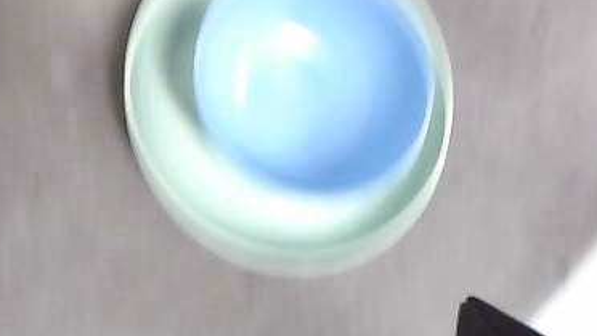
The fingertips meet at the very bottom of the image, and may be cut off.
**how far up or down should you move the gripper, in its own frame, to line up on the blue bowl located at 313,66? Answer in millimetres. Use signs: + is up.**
-41

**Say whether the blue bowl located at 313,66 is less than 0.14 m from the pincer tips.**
No.

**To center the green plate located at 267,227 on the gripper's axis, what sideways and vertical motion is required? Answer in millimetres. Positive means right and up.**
(43, -124)

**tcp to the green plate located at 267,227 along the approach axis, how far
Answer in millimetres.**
281

